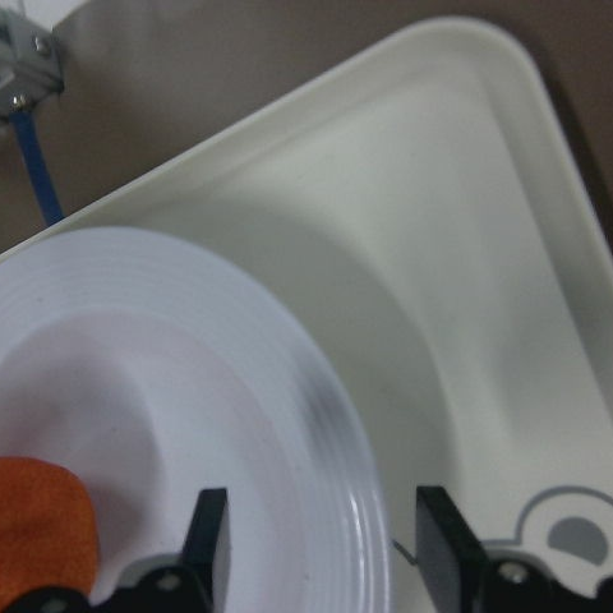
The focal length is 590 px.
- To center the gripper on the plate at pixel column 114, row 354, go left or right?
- The plate at pixel column 114, row 354? left.
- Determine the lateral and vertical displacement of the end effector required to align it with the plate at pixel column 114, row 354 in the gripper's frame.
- Go 0.080 meters to the left and 0.028 meters up.
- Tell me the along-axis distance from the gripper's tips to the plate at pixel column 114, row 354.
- 0.092 meters from the fingertips.
